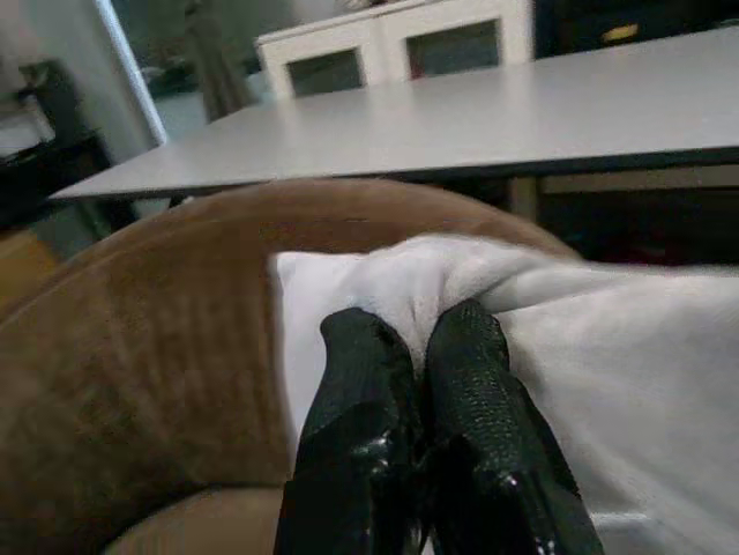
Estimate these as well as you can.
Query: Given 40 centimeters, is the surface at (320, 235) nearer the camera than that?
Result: Nope.
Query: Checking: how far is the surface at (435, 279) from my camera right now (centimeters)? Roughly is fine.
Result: It's 9 centimeters away.
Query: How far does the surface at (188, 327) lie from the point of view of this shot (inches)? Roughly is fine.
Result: About 23 inches from the camera.
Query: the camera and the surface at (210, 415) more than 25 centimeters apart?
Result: Yep.
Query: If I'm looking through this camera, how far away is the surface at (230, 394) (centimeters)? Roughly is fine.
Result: The surface at (230, 394) sits about 59 centimeters away.
